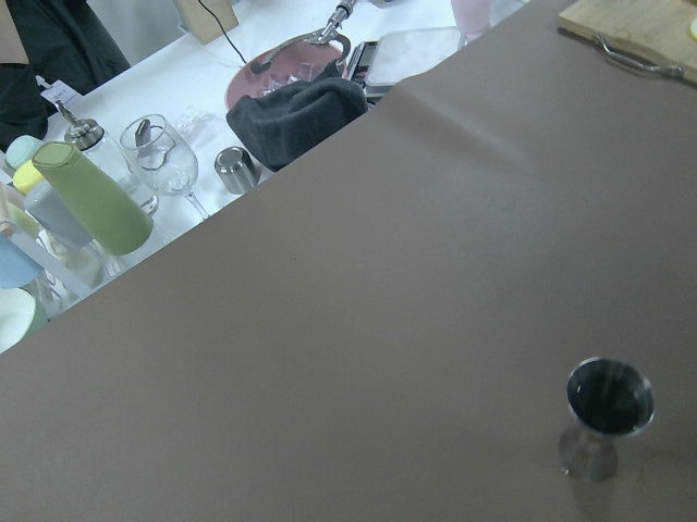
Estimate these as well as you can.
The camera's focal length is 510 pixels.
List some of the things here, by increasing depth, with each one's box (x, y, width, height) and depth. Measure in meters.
- clear wine glass: [559, 358, 94, 123], 0.319 m
- green cup: [32, 142, 122, 114], 0.594 m
- wooden cutting board: [560, 0, 137, 83], 0.599 m
- clear wine glass: [120, 114, 89, 106], 0.617 m
- dark gray towel: [227, 62, 141, 109], 0.719 m
- stainless steel cup: [215, 147, 45, 48], 0.766 m
- metal tongs: [250, 0, 107, 74], 0.811 m
- clear plastic container: [366, 27, 95, 68], 0.838 m

